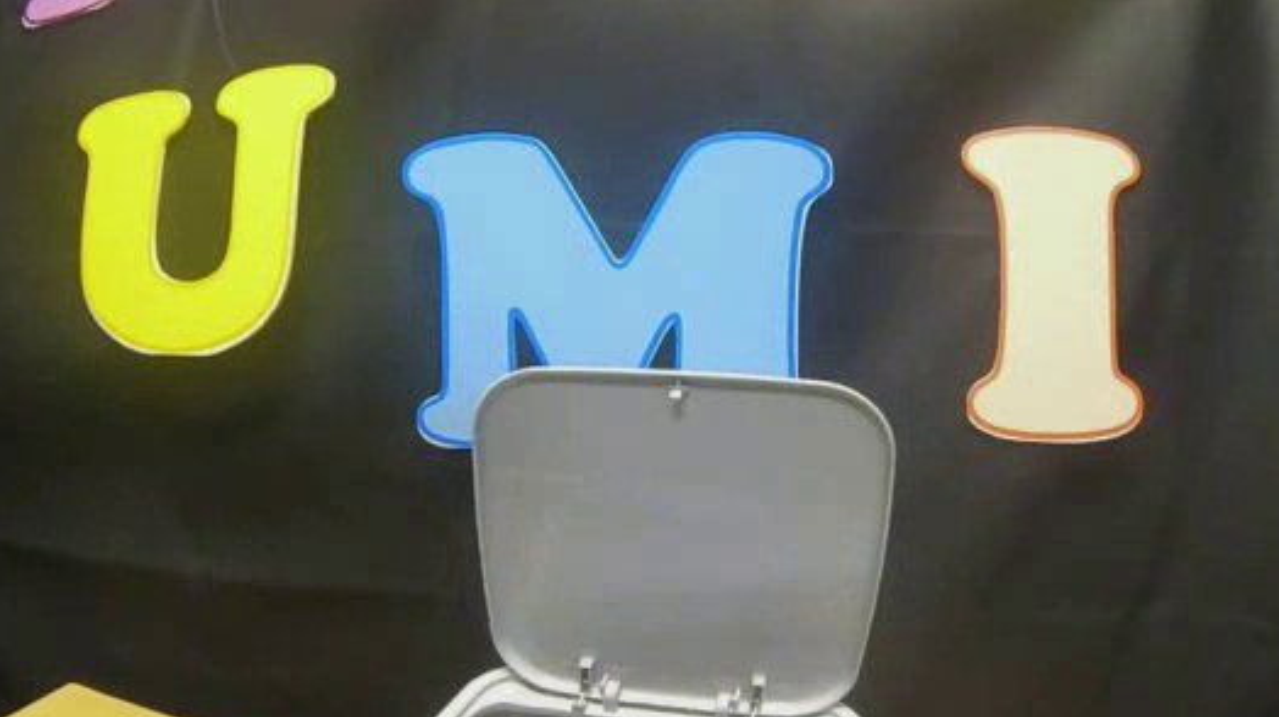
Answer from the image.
the lid at (x=687, y=488) width = 198mm
the lid at (x=687, y=488) distance from viewpoint = 356mm
